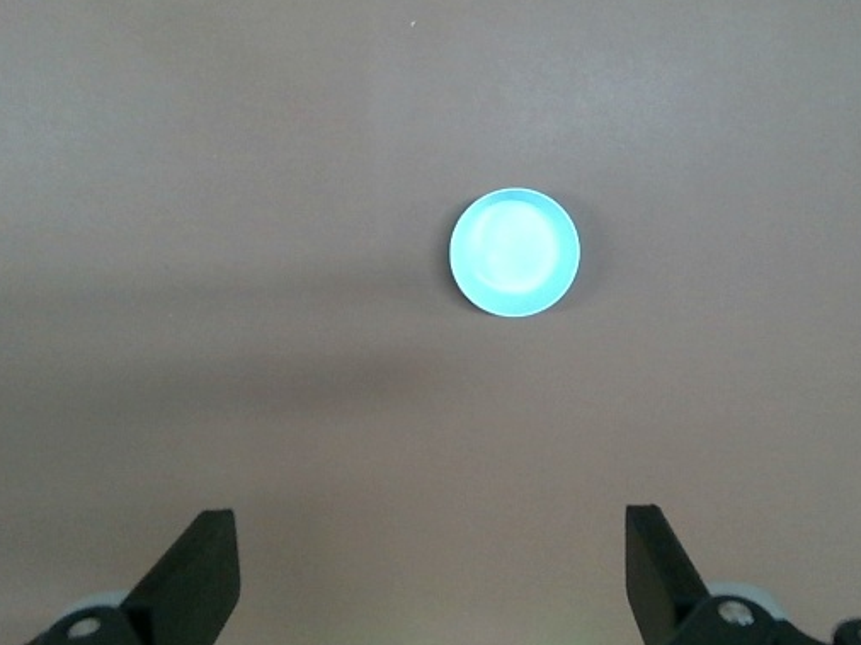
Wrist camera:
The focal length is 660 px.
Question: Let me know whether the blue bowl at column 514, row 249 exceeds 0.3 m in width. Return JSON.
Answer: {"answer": false}

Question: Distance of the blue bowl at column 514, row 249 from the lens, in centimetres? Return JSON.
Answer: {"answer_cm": 63.8}

